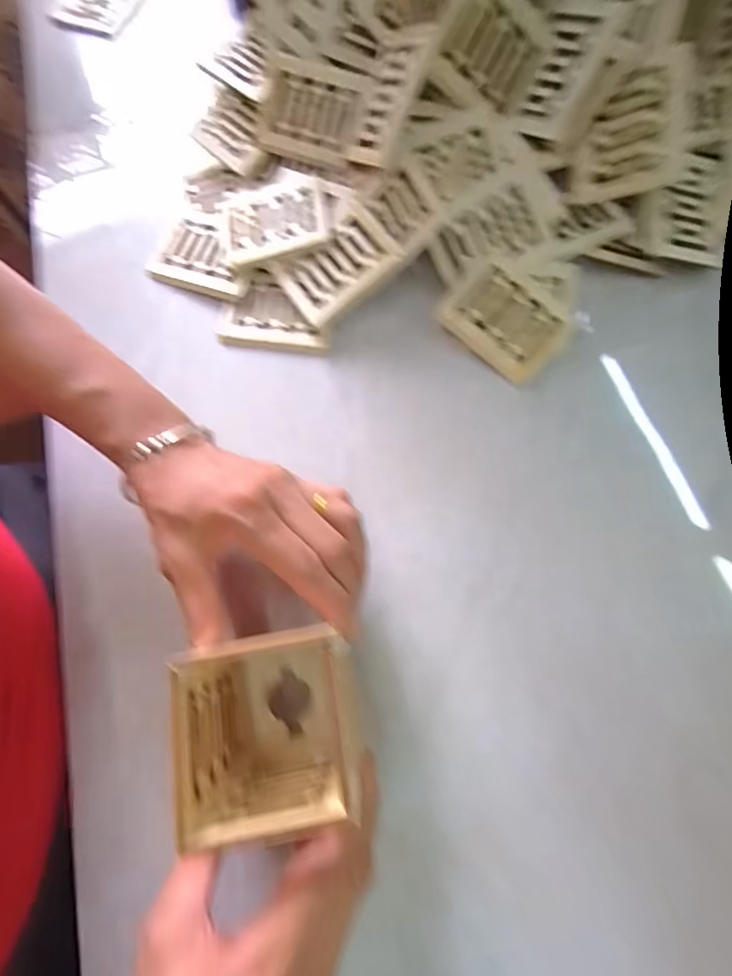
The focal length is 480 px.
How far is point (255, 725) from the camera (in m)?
0.186
